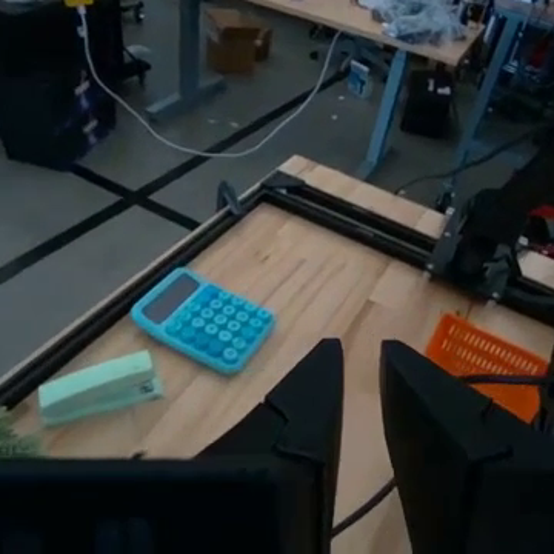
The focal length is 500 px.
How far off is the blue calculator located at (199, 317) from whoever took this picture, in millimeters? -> ~616mm
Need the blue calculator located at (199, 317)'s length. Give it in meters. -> ~0.158m
